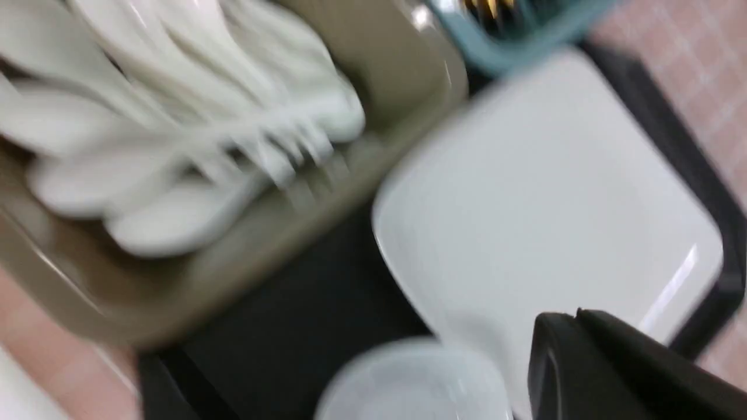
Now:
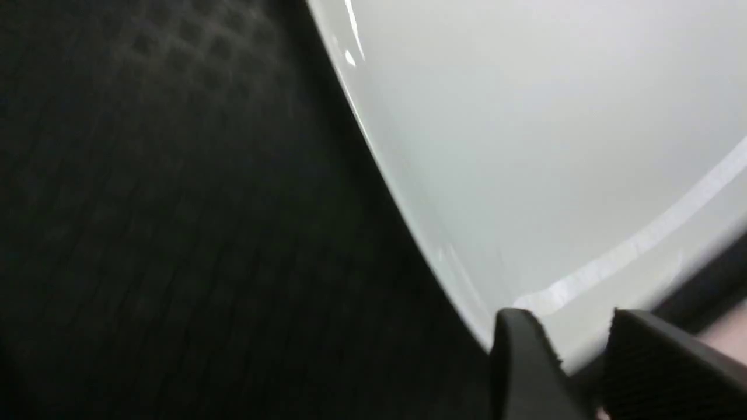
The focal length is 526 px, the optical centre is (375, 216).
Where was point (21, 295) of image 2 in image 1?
out of view
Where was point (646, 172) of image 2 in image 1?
[616, 289]
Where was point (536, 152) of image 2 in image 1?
[549, 304]
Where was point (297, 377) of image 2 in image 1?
out of view
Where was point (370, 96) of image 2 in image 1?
[454, 314]
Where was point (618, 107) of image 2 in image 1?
[587, 258]
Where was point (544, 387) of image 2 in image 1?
on the gripper
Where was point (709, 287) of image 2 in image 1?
[678, 340]
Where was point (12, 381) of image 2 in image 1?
out of view
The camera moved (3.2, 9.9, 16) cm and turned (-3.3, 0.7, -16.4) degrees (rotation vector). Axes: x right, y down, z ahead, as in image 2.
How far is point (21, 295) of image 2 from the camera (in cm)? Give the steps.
Same point in image 1: out of view, so can't triangulate
Depth by eye ≈ 16.3 cm
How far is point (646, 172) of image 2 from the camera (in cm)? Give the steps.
Same point in image 1: (616, 289)
Lens distortion: small
Corrected for the turn = (616, 289) rotated by (3.3, -0.7, 16.4) degrees = (580, 321)
Shift in y = 321 - 172 = 149 px
Pixels from centre = 321 - 216 = 105 px
Depth = (focal length · move down - pixels from centre · move ahead) / shift = (526 · 9.9 - 105 · 16) / 149 = (5207.4 - 1680) / 149 = 3527.4 / 149 = 23.7 cm
